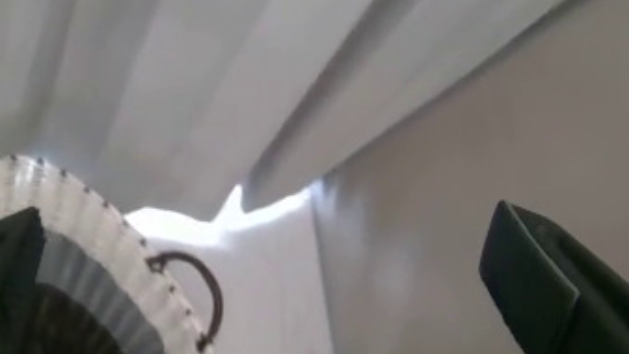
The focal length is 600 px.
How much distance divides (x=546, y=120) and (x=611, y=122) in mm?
117

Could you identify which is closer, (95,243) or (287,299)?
(95,243)

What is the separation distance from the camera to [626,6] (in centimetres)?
112.3

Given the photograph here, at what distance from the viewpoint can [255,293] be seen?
4.506 feet

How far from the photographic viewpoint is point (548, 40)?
4.013 feet

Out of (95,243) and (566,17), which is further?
(566,17)

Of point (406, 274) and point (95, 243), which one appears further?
point (406, 274)

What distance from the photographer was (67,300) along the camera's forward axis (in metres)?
0.99

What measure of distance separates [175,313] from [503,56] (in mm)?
851

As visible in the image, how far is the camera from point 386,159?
4.825 ft

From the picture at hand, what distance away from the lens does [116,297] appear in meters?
0.92

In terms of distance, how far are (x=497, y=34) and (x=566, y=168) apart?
309 millimetres

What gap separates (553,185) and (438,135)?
0.973ft

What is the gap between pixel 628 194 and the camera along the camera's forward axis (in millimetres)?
1039

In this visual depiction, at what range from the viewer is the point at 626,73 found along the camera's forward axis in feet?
3.58

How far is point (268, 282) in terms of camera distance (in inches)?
55.45

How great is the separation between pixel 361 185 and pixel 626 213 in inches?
24.00

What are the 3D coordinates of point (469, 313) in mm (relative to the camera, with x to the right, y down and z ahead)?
(292, 265, 1195)

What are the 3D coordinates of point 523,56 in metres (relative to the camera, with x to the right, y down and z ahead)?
(0.392, -0.226, 1.257)

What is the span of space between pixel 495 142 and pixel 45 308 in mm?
910

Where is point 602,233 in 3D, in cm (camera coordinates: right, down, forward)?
(45.9, 9.6, 105.2)
